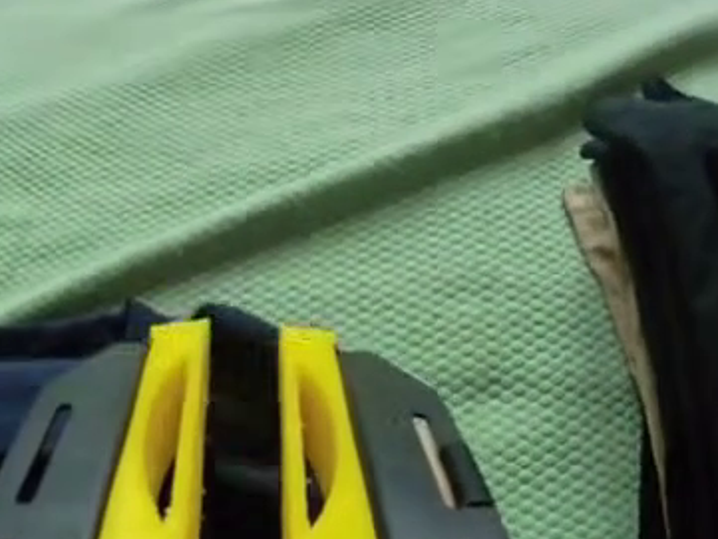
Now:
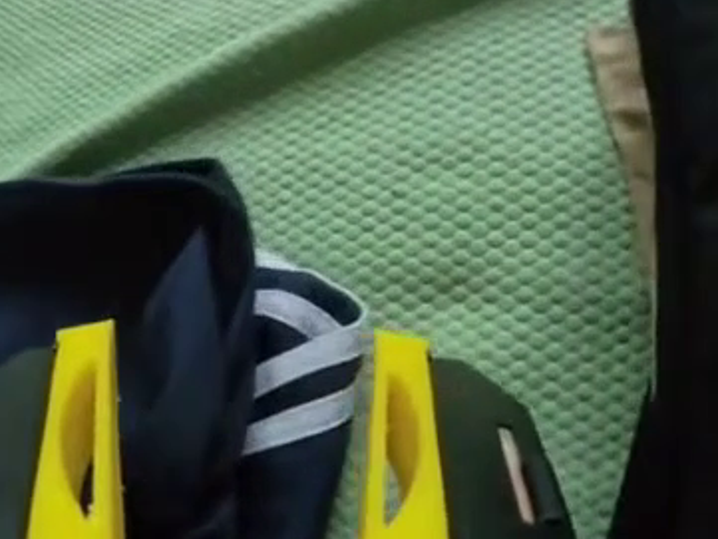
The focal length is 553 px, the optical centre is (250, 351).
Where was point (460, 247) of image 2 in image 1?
[491, 355]
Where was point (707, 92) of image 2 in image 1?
[686, 227]
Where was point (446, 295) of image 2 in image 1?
[484, 393]
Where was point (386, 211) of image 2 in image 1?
[429, 329]
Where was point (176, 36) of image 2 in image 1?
[215, 176]
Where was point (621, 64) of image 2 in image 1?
[591, 213]
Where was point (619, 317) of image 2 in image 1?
[614, 397]
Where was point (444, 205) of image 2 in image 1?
[474, 323]
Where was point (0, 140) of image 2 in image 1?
[28, 254]
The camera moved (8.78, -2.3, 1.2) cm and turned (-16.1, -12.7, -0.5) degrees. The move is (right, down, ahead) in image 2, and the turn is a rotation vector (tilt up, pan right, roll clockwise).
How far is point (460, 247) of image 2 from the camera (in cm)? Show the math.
In image 1: (491, 355)
Lens distortion: too large to triangulate
Depth by eye ≈ 19.9 cm
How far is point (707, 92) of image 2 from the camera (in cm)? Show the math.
In image 1: (686, 227)
Lens distortion: too large to triangulate
Depth by eye ≈ 9.9 cm
